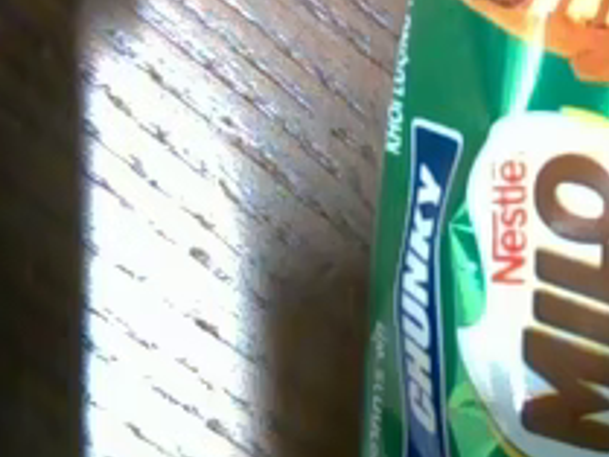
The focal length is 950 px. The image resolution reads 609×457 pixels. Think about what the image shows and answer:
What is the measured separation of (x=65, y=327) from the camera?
0.093 metres

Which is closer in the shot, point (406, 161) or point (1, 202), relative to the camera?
point (406, 161)

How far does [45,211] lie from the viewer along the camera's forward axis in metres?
0.090

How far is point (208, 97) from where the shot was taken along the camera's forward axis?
8.6 cm

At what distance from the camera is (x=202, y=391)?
92 mm

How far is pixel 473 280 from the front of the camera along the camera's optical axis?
64mm

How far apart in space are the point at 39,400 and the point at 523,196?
0.176ft

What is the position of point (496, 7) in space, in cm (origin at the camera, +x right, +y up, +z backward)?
(1.2, 1.4, -6.0)

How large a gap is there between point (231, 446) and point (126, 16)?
40 millimetres

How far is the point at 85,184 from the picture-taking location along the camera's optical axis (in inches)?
3.51

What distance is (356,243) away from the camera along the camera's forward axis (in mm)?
87

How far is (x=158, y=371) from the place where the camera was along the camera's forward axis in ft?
0.303

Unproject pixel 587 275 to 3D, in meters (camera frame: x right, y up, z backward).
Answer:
(0.019, -0.003, -0.060)

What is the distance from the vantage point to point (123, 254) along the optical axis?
0.296ft

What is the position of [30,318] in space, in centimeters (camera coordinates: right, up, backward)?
(-2.4, -0.8, -9.3)

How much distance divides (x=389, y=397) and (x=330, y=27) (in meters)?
0.032

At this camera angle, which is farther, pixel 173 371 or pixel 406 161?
pixel 173 371

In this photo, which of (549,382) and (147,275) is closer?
(549,382)

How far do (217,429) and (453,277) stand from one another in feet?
0.122

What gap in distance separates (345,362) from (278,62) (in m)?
0.028
